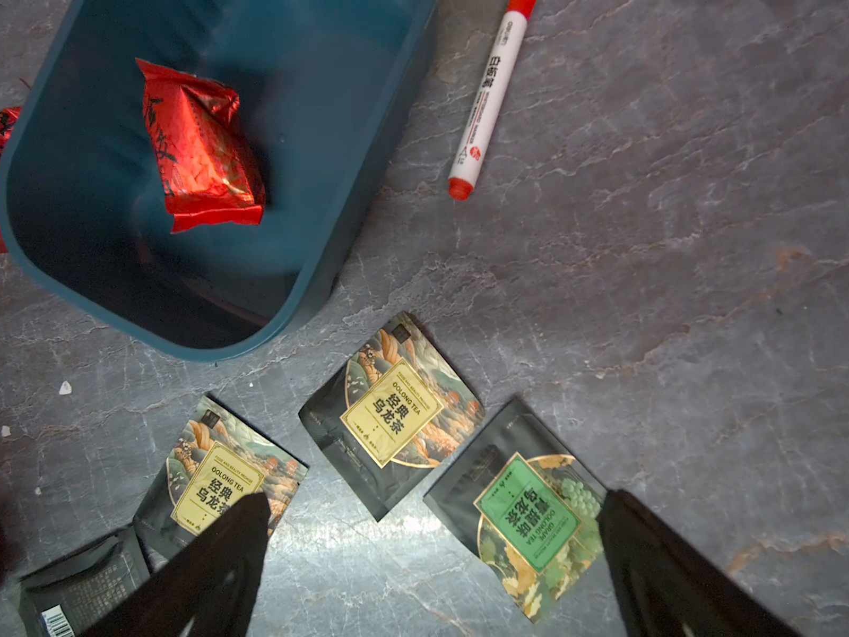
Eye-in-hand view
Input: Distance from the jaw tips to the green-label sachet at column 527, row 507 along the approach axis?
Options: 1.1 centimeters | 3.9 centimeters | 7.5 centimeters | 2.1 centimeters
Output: 7.5 centimeters
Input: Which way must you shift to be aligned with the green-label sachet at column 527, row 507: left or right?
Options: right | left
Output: right
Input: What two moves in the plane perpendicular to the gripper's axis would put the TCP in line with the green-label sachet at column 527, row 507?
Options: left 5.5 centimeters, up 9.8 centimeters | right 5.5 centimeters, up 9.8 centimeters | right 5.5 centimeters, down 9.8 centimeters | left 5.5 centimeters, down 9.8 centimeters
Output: right 5.5 centimeters, down 9.8 centimeters
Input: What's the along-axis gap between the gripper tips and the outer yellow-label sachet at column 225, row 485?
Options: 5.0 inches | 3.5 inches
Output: 3.5 inches
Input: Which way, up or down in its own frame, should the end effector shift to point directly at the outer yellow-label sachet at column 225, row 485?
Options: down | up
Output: down
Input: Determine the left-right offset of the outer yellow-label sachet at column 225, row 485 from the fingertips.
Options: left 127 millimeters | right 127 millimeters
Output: left 127 millimeters
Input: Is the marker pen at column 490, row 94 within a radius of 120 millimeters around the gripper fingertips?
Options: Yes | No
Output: No
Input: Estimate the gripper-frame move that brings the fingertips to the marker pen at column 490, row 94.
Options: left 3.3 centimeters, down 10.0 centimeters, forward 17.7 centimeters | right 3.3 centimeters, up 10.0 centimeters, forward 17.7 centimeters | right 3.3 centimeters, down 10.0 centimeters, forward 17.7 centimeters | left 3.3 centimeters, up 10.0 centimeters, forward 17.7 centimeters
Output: right 3.3 centimeters, up 10.0 centimeters, forward 17.7 centimeters
